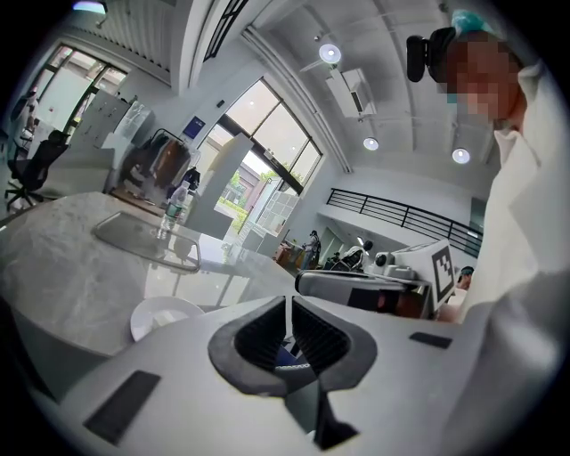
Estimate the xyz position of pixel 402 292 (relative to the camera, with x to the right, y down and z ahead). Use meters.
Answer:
(0.119, 0.070, 0.105)

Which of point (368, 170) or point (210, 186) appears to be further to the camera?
point (368, 170)

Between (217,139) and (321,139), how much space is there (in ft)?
11.106

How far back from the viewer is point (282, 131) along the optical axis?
3.570m

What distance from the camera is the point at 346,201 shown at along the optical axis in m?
4.703

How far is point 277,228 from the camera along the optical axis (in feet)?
10.562

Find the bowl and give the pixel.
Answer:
[162,316]

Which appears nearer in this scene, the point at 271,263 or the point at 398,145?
the point at 271,263

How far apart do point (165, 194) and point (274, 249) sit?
258.6cm

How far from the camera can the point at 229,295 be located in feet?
1.179

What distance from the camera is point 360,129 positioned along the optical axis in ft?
12.943

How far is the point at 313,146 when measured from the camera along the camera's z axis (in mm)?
4474

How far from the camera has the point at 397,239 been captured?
10.361 ft

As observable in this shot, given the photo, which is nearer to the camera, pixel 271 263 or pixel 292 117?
pixel 271 263

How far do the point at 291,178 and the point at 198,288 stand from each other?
4.313 m

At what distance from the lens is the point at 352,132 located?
4.273 meters

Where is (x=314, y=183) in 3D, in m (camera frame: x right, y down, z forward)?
(0.981, -1.486, 4.614)

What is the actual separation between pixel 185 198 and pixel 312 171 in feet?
15.768
